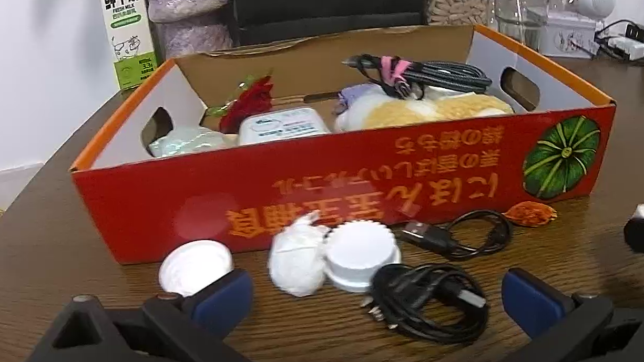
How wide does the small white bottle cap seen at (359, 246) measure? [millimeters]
Somewhere near 41 mm.
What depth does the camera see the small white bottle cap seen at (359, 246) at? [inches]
Estimated at 7.9 in.
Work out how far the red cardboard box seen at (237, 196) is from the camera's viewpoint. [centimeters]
19.4 cm or so.
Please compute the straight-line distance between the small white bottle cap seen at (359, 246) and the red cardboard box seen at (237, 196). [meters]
Around 0.069 m, point to point.
